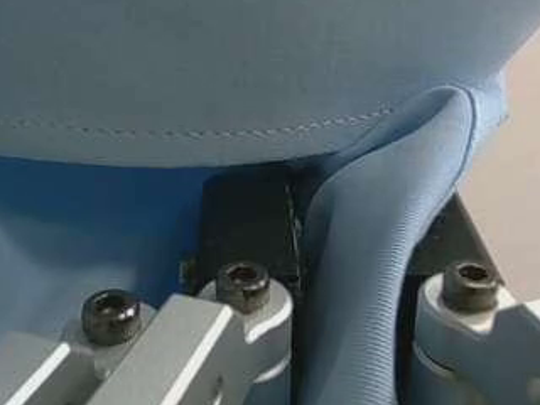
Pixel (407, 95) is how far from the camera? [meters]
Depth: 0.19 meters.
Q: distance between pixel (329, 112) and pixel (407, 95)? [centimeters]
Approximately 2 centimeters.
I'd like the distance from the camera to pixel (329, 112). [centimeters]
19 centimeters.
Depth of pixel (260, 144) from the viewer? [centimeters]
Looks like 19 centimeters.
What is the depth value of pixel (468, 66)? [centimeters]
Depth: 19 centimeters.
